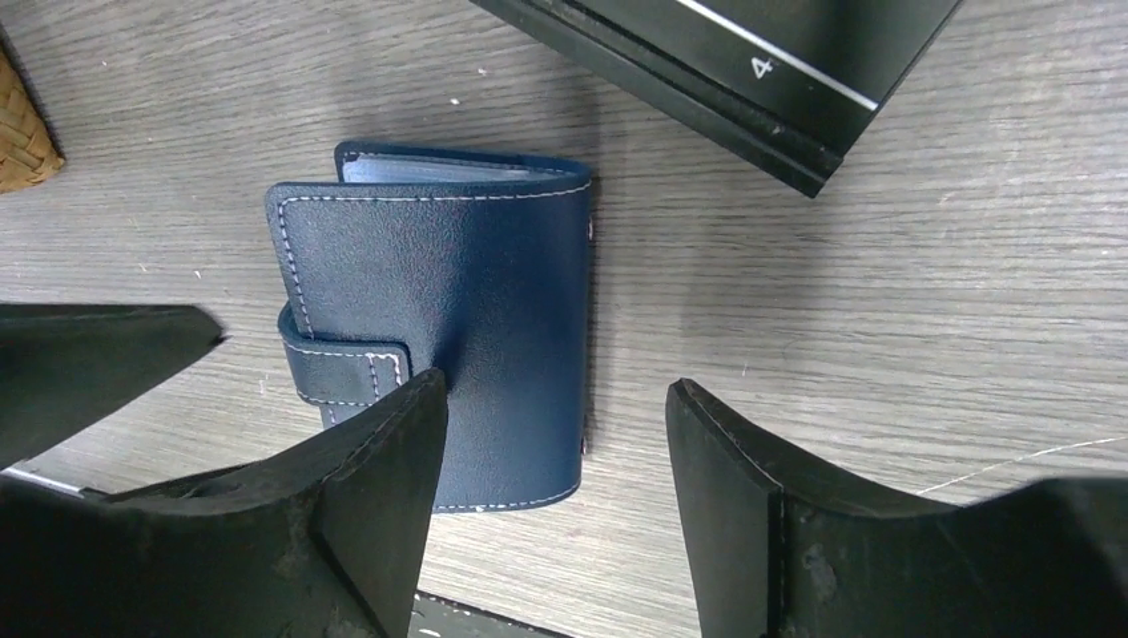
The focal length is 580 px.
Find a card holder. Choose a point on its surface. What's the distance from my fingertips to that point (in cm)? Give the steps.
Where the fingertips would meet: at (555, 386), depth: about 14.9 cm
Card holder: at (432, 251), depth: about 13.6 cm
Ahead = object depth - fingertip depth = 13.6 - 14.9 = -1.3 cm
Right of the fingertips: about -2.9 cm
Down from the fingertips: about -3.3 cm
Straight-line distance = sqrt(ahead^2 + right^2 + down^2) = sqrt((-1.3)^2 + (-2.9)^2 + (-3.3)^2) = 4.6 cm
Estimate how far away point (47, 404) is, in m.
0.143
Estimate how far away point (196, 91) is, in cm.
18.3
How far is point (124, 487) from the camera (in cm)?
37.8
